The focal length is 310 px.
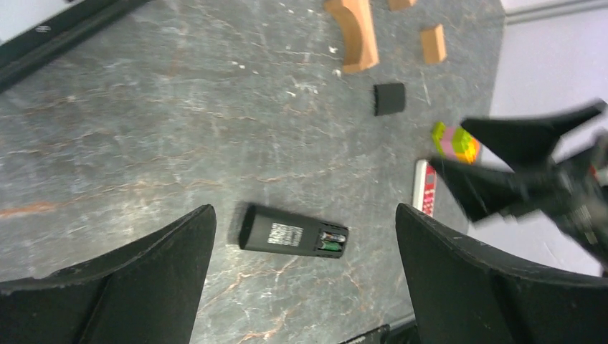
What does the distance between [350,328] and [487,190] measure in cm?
27.1

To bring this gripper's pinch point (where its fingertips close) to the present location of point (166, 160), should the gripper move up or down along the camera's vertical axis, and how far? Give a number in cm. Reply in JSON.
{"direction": "up", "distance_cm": 2.7}

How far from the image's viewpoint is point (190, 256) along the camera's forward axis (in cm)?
11.5

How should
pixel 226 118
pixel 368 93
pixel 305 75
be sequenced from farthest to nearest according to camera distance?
1. pixel 368 93
2. pixel 305 75
3. pixel 226 118

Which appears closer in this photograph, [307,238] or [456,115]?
[307,238]

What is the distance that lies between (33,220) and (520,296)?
0.227m

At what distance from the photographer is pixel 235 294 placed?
28.0 centimetres

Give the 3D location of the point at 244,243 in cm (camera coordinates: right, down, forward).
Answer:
(-5.5, 6.0, 26.6)

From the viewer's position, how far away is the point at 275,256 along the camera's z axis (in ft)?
1.015

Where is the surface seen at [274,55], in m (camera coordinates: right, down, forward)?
(-0.030, -0.105, 0.277)

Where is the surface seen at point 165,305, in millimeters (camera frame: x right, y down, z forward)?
(-45, 41, 96)

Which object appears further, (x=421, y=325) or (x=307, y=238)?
(x=307, y=238)

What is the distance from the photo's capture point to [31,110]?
166mm

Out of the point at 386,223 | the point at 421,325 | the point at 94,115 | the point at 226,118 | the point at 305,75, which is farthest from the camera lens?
the point at 386,223

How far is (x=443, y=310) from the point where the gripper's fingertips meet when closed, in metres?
0.073

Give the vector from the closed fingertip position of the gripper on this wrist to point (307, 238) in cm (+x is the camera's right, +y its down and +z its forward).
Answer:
(0.0, 4.8, 16.7)

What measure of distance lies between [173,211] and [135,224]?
0.088 ft

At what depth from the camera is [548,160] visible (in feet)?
0.981

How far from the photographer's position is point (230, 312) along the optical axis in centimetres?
27.9

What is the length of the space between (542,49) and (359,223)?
27.63 inches

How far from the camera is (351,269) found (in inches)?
16.12

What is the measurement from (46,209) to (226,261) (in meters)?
0.134

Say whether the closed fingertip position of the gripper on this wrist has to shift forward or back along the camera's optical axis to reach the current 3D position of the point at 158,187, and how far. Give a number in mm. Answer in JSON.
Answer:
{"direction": "forward", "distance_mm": 71}

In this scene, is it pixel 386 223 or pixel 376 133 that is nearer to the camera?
pixel 376 133

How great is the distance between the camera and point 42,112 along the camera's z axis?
170 mm

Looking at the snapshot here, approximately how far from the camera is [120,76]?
0.194m

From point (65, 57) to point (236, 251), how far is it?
18.5cm
